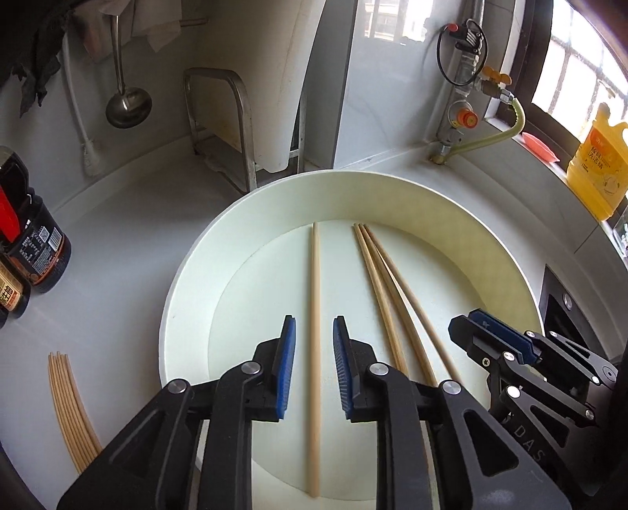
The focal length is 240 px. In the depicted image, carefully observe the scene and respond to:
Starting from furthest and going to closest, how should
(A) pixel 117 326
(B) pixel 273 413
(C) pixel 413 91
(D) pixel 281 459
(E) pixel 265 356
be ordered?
(C) pixel 413 91
(A) pixel 117 326
(D) pixel 281 459
(E) pixel 265 356
(B) pixel 273 413

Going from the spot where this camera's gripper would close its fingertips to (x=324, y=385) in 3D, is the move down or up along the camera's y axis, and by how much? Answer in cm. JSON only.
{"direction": "down", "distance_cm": 5.5}

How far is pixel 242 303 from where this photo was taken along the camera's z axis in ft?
0.623

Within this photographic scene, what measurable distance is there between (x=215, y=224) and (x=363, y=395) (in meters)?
0.145

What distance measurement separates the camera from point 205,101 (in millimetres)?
257

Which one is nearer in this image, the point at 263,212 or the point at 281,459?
the point at 281,459

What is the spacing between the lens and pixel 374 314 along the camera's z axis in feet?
0.641

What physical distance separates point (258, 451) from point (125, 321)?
185 millimetres

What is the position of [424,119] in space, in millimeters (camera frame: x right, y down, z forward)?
(198, -258, 345)

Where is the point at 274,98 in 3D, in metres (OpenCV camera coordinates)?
(-0.035, -0.141, 0.171)

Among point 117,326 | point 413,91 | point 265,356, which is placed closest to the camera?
point 265,356

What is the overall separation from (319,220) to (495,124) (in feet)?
1.388

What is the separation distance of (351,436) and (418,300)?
0.134 m

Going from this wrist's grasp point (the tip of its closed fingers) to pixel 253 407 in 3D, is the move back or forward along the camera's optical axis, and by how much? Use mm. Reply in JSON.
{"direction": "back", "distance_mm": 67}

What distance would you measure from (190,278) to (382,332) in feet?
0.496

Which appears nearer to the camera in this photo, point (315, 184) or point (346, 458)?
point (346, 458)

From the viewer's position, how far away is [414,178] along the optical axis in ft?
1.227

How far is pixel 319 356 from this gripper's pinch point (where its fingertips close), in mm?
54

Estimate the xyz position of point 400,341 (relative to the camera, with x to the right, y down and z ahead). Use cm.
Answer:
(7.0, 6.4, 17.9)

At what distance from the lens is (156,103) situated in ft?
0.863

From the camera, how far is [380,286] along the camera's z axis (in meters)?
0.204

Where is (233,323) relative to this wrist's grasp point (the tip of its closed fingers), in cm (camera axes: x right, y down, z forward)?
(-6.4, 1.4, 4.9)

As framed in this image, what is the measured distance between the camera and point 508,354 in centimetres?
8.5

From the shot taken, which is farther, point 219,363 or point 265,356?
point 219,363

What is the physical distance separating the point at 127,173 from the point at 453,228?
0.490 m

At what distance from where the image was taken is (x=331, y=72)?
7.58 inches

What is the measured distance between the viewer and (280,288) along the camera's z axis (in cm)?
20.3
